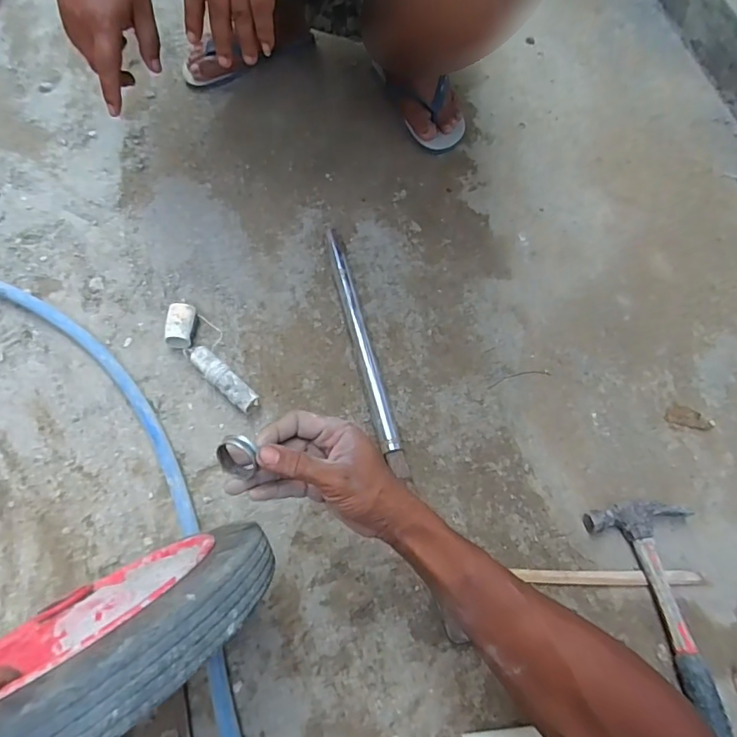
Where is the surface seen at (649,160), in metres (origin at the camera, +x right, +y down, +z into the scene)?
(0.456, -0.338, 0.813)

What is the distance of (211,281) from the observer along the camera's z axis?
69.5 centimetres

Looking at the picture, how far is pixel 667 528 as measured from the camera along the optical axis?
0.568 metres

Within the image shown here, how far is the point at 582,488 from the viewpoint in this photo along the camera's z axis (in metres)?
0.587

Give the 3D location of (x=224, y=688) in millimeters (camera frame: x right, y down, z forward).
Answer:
(-137, 304, 484)

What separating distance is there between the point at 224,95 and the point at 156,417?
57.4 centimetres

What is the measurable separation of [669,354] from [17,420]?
32.26 inches

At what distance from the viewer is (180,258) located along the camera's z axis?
0.708 m

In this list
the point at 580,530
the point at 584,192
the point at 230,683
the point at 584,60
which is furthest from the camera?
the point at 584,60

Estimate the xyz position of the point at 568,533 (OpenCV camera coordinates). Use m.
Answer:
(0.222, 0.183, 0.564)

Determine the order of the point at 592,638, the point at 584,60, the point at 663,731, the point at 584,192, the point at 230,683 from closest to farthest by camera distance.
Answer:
the point at 663,731, the point at 592,638, the point at 230,683, the point at 584,192, the point at 584,60

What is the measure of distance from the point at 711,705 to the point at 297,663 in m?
0.392

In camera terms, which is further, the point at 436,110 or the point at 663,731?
the point at 436,110

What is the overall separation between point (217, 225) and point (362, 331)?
11.11 inches

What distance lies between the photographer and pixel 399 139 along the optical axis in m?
0.809

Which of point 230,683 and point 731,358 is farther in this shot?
point 731,358

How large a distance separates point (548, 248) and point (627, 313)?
14.3cm

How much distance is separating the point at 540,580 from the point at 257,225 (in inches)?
23.19

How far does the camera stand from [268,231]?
73.2 cm

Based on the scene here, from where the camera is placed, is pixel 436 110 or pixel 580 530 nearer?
pixel 580 530

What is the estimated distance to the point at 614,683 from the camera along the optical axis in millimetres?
328

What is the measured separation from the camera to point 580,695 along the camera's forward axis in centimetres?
33.5

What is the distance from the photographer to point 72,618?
36.2 cm
